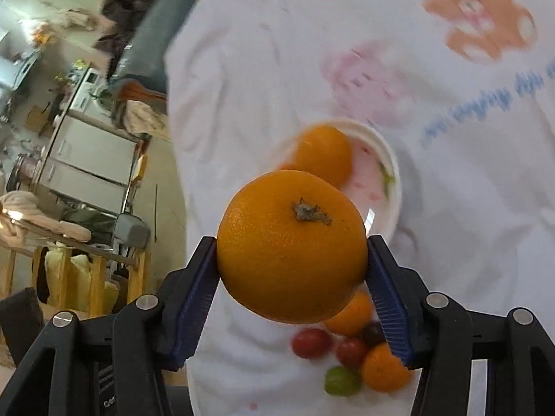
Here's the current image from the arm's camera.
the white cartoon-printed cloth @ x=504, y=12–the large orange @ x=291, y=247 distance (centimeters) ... 31.6
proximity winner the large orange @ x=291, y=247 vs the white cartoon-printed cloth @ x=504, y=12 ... large orange
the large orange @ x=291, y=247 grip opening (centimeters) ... 5.4
